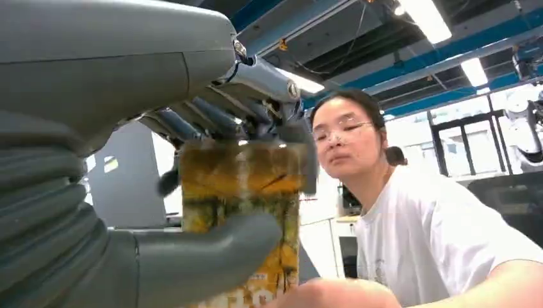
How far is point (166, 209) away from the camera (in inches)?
14.74
